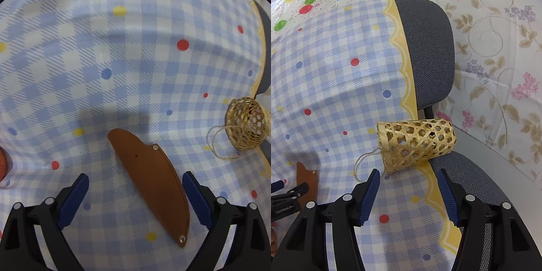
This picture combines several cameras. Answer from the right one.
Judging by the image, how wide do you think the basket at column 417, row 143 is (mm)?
approx. 73 mm

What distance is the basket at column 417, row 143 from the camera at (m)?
approx. 0.204 m

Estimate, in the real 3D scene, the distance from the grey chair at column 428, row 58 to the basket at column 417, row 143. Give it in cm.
approx. 15.6 cm

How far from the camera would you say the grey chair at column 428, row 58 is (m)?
approx. 0.205 m

